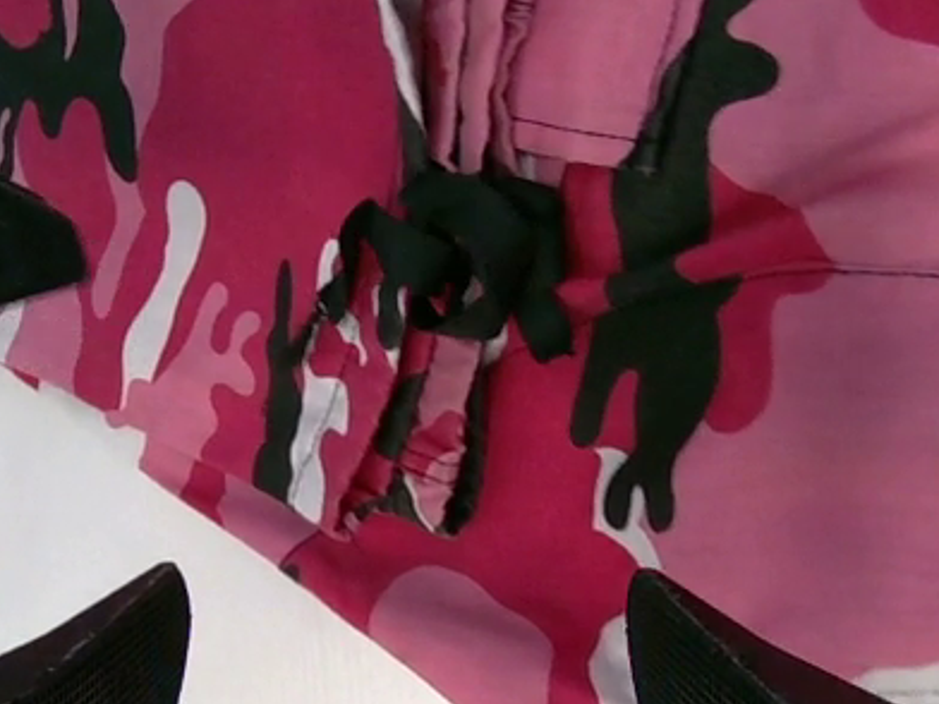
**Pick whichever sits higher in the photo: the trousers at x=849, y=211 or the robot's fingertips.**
the trousers at x=849, y=211

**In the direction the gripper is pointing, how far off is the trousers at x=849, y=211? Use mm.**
93 mm

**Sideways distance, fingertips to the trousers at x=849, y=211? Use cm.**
9.6 cm right

